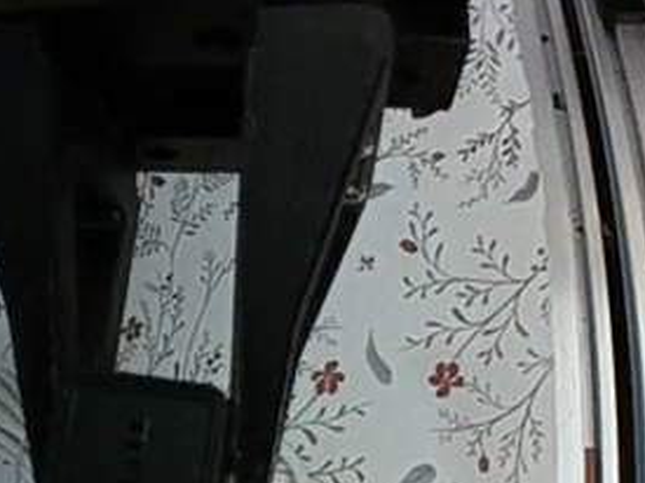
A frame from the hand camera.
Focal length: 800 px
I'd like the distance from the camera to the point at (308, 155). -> 12 centimetres
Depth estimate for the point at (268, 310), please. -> 12 centimetres
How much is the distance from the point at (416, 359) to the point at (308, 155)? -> 32 centimetres
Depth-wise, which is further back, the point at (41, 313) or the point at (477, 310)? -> the point at (477, 310)
